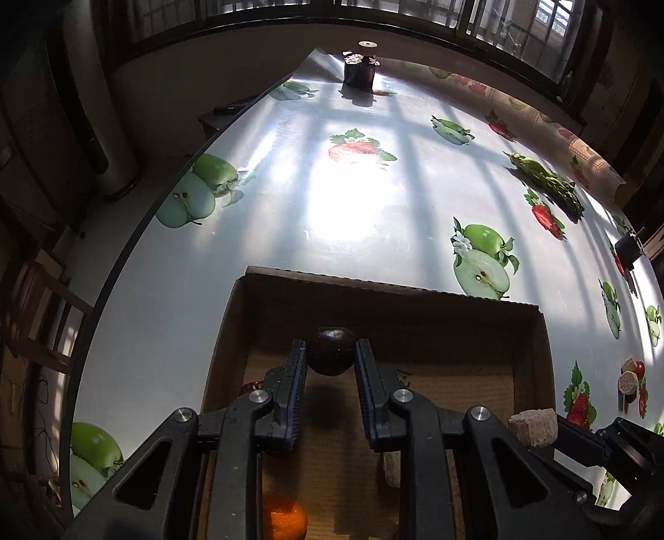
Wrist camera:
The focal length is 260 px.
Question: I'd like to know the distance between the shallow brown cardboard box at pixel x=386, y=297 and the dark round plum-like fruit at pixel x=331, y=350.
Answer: about 4.3 centimeters

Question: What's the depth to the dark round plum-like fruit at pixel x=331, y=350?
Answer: about 11.6 centimeters

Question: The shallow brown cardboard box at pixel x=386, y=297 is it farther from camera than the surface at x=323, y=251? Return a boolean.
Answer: false

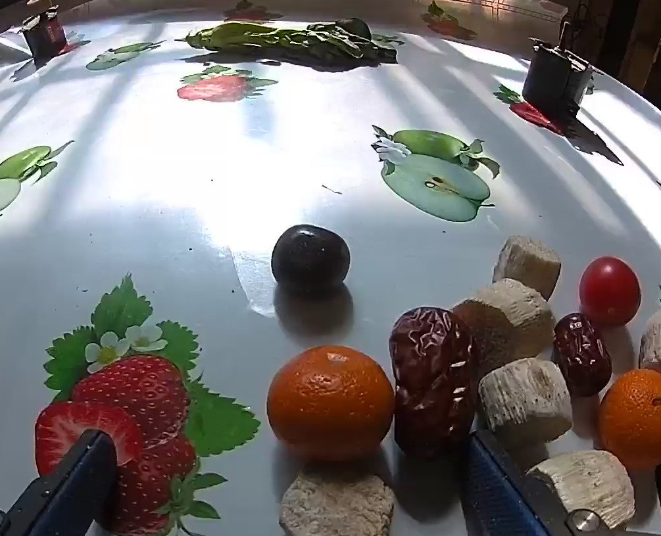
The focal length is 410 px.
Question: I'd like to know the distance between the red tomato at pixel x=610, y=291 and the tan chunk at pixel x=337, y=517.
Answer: about 13.3 centimeters

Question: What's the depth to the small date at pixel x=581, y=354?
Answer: about 11.9 centimeters

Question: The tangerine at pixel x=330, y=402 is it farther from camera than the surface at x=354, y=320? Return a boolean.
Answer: false

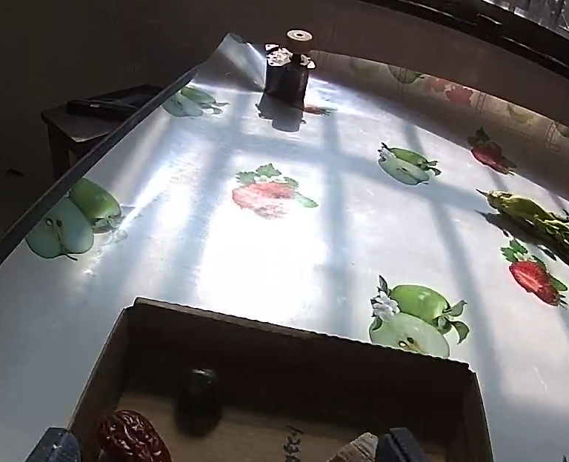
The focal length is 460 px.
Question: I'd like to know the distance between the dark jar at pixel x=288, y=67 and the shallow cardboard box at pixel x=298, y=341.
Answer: about 42.8 centimeters

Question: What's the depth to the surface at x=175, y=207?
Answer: about 37.0 centimeters

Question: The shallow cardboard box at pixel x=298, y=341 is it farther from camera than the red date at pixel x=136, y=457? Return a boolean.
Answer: true

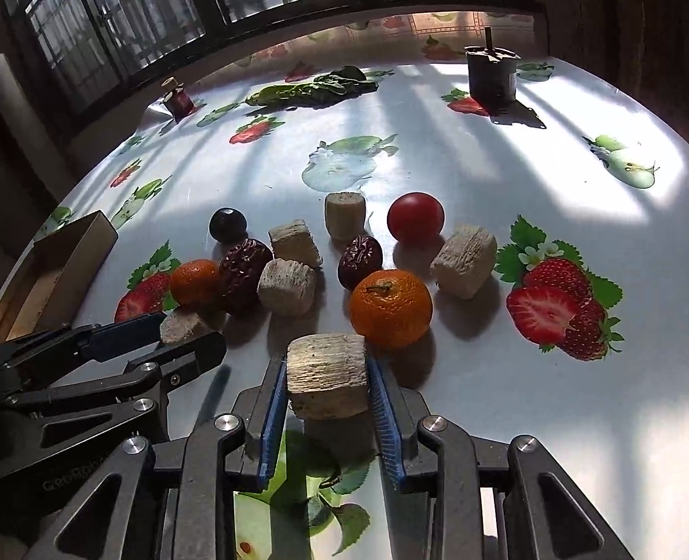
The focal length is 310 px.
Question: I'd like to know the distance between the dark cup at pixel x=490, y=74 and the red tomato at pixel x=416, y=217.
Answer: about 24.3 centimeters

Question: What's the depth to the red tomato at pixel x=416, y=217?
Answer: about 15.5 centimeters

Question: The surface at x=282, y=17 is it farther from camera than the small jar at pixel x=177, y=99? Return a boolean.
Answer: true

